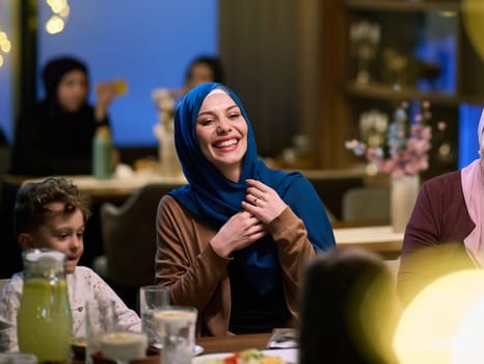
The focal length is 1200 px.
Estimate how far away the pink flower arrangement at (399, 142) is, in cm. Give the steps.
Endpoints: (345, 143), (431, 143)
Physical span ≈ 33.7 cm
Span in the image = 431 - 345 = 86 px
Depth = focal length × physical span / span in the image = 1200 × 33.7 / 86 = 470.2 cm
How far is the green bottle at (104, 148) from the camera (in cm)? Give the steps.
Endpoints: (103, 124), (103, 179)
Physical span ≈ 28.6 cm
Span in the image = 179 - 124 = 55 px
Depth = focal length × physical span / span in the image = 1200 × 28.6 / 55 = 624.0 cm
